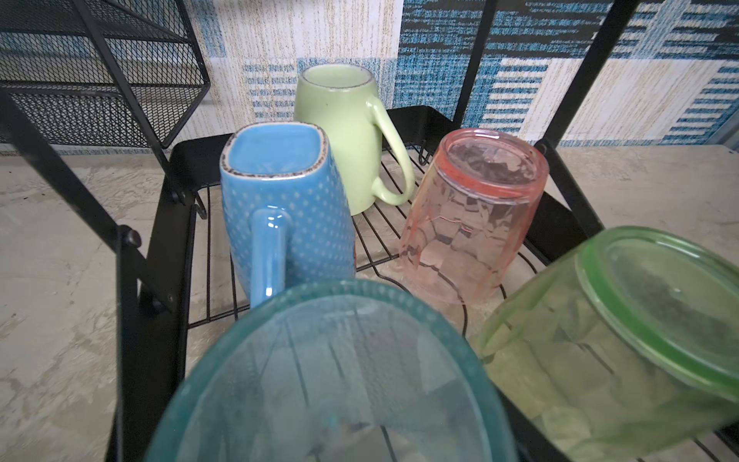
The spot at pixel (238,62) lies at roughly 30.7 centimeters from the camera.
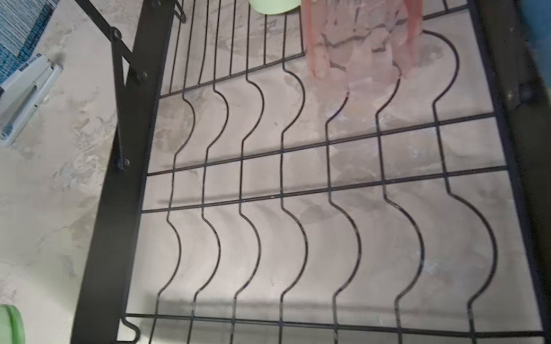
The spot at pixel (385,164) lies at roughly 26.1 centimeters from the camera.
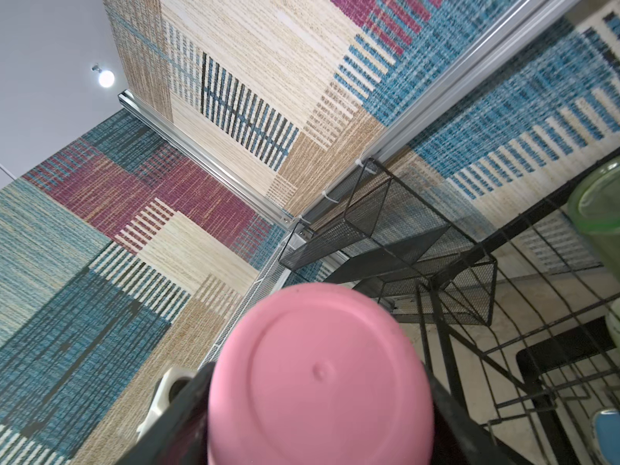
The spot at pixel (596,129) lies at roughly 31.5 centimeters from the camera.
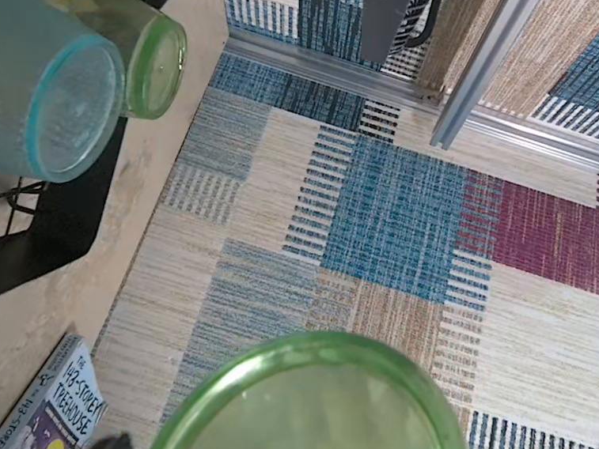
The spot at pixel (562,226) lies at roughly 80.8 centimeters from the camera.
